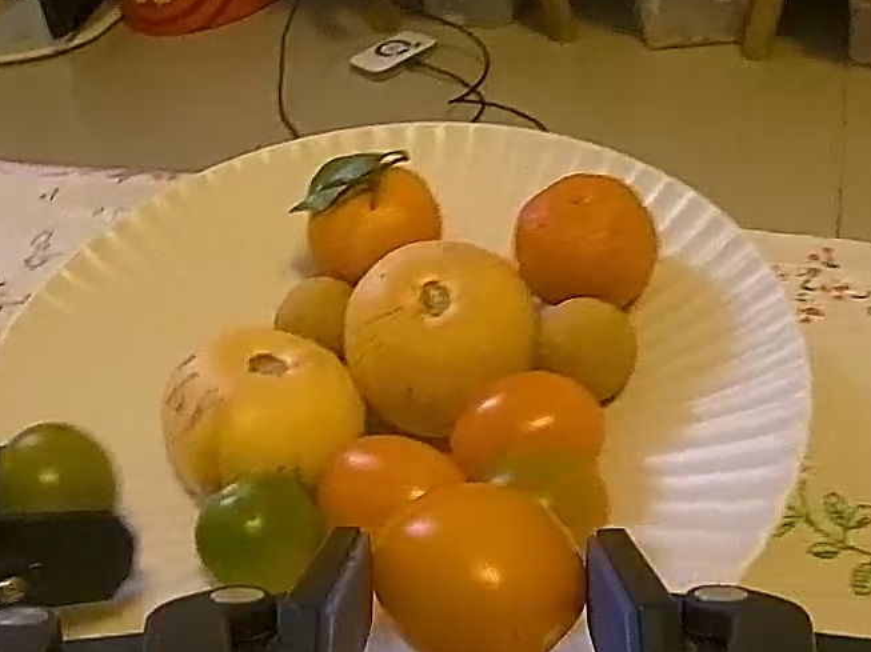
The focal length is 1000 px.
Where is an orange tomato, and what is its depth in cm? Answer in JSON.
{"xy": [480, 579], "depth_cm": 14.3}
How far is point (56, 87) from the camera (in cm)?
121.8
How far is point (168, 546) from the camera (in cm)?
22.6
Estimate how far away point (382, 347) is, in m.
0.24
